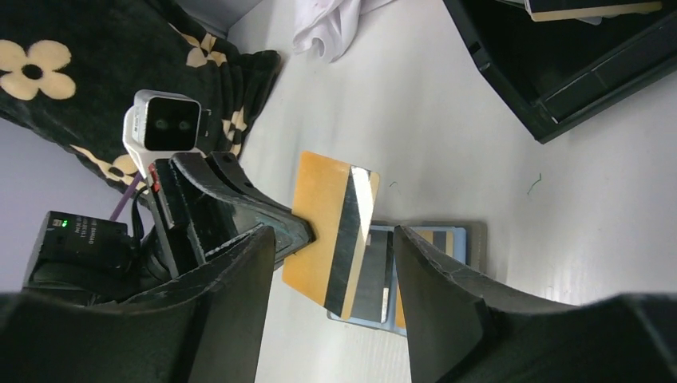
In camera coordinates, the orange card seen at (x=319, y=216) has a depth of 194 mm.
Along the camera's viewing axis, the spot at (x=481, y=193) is 281 mm out.
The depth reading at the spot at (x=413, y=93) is 356 mm.
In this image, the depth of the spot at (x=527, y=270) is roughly 244 mm.
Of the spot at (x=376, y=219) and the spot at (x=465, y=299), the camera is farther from the spot at (x=376, y=219).
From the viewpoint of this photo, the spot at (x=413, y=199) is 331 mm away.
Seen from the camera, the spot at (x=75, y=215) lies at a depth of 265 mm.
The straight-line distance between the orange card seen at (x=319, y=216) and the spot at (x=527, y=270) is 159 mm.
